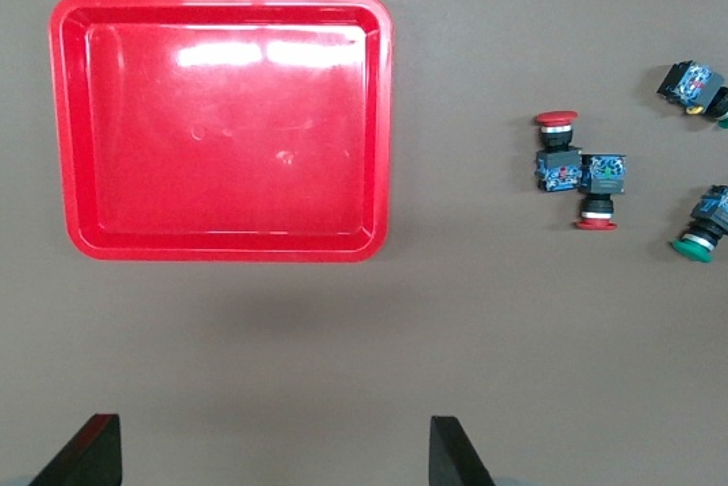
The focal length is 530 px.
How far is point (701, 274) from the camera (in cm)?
57.3
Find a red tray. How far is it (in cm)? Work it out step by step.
Pixel: (222, 118)
Edge pixels: (58, 126), (389, 126)
Apparent size = 389 - 58 = 331 px
Actual size ≈ 32.9 cm
Distance = focal length × actual size / apparent size = 530 × 32.9 / 331 = 52.7 cm
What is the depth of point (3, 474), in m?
0.633
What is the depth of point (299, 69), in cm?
53.2
